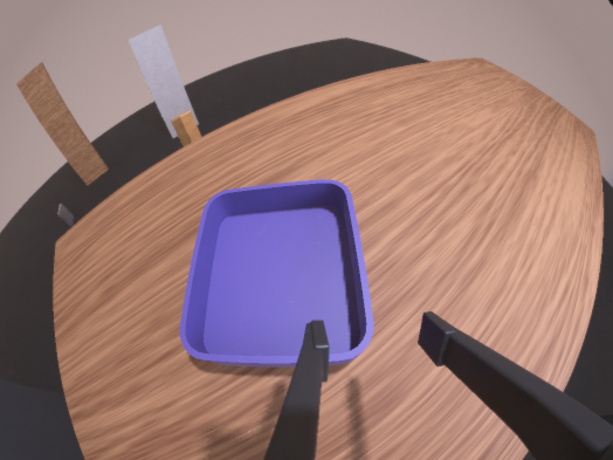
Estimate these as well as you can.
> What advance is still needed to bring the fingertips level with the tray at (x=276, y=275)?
14.4 centimetres.
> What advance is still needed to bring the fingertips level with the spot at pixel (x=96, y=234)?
22.9 centimetres.
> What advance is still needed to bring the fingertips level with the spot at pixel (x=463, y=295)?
10.4 centimetres.
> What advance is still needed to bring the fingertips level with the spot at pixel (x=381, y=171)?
23.5 centimetres.
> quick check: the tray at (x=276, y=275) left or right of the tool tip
Left.
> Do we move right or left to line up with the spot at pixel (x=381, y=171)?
Right.
